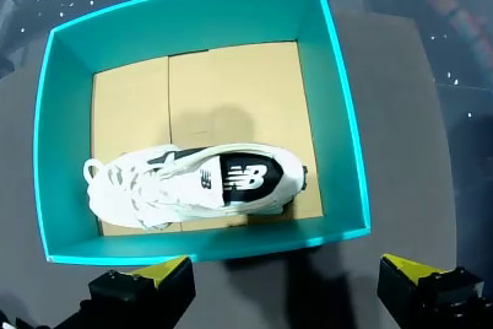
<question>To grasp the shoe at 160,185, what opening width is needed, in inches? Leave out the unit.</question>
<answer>2.9</answer>
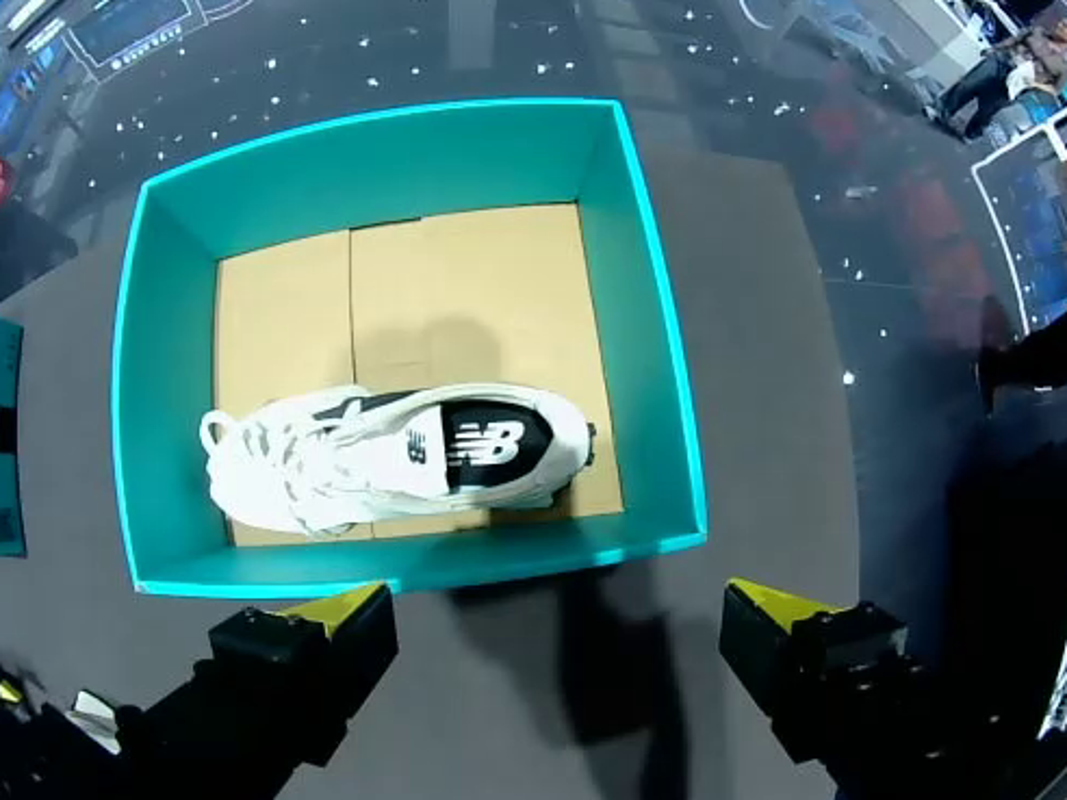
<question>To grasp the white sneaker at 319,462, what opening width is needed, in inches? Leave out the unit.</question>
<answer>2.9</answer>
